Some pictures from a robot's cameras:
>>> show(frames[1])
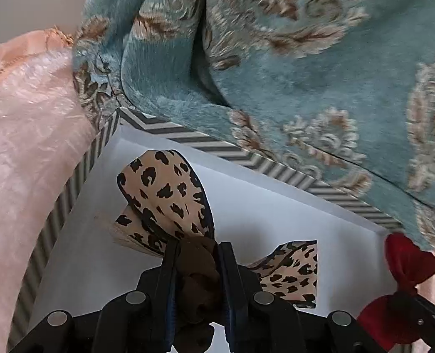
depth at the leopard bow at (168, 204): 12.2cm
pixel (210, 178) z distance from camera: 21.9cm
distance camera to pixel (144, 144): 20.7cm
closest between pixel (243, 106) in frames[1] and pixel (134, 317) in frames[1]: Pixel (134, 317) in frames[1]
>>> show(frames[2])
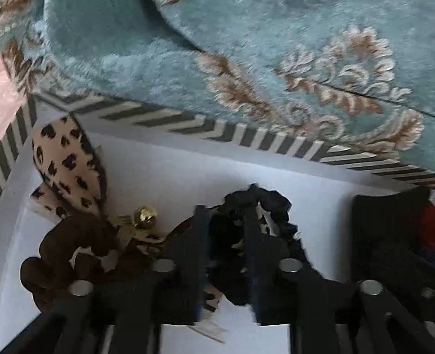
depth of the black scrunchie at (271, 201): 12.8cm
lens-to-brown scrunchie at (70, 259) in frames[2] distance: 10.2cm
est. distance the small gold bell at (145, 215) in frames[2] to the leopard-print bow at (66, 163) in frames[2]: 4.9cm
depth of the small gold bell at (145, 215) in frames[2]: 13.6cm
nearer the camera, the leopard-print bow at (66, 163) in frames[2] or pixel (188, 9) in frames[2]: The leopard-print bow at (66, 163) in frames[2]
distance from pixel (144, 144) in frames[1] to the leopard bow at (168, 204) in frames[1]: 10.1cm
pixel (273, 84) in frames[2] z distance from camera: 17.5cm
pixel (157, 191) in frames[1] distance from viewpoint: 12.2cm
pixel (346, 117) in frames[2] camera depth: 17.3cm
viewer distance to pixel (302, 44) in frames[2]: 17.0cm
